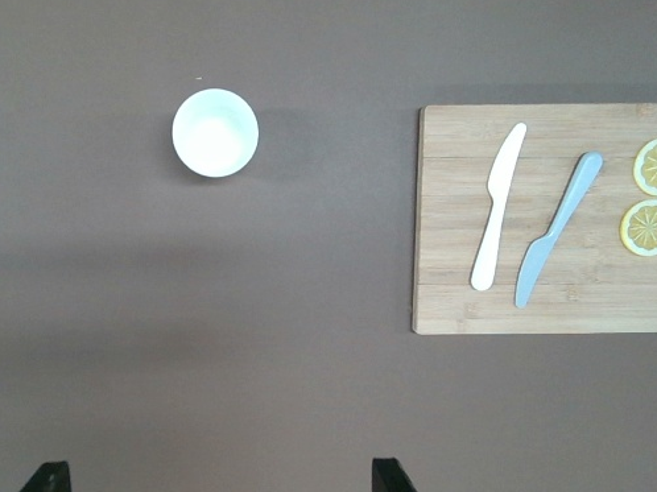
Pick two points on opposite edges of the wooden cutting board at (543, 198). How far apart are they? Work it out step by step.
Real span ≈ 23.6 cm
Opposite edges: (543, 104), (543, 331)
Apparent span = 331 - 104 = 227 px
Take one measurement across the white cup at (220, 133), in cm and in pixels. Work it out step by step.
Real span ≈ 7.7 cm
Opposite edges: (173, 133), (257, 133)
Apparent span = 257 - 173 = 84 px
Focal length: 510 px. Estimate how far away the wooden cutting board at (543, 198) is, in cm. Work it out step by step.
Distance from the camera = focal length · real span / apparent span = 510 · 23.6 / 227 = 53.0 cm
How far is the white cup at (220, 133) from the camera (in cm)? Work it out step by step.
Distance from the camera = focal length · real span / apparent span = 510 · 7.7 / 84 = 46.8 cm
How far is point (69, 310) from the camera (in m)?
0.560
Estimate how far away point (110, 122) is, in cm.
53.0
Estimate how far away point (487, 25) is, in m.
0.512
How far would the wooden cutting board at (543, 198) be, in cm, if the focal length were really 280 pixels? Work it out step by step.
Distance from the camera = focal length · real span / apparent span = 280 · 23.6 / 227 = 29.1 cm
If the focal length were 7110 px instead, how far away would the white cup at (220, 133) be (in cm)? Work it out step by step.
Distance from the camera = focal length · real span / apparent span = 7110 · 7.7 / 84 = 651.8 cm
